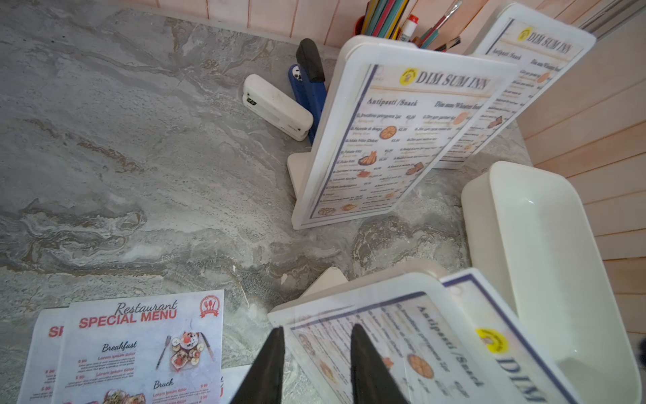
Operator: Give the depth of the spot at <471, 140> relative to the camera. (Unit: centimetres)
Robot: Its depth is about 37.4 centimeters.
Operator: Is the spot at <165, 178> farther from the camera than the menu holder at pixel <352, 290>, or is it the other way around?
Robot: Looks like the spot at <165, 178>.
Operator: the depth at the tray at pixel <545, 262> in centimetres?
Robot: Approximately 44.2 centimeters.
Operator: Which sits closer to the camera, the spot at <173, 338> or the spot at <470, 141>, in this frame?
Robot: Pretty sure it's the spot at <173, 338>.
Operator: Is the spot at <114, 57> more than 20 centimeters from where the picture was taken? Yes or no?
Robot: Yes.
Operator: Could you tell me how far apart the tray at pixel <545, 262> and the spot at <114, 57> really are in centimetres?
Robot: Best guess: 77.8 centimeters.
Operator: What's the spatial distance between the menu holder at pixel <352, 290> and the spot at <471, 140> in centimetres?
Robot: About 36.7 centimeters.
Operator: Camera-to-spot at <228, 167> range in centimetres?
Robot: That's 30.1 centimeters.
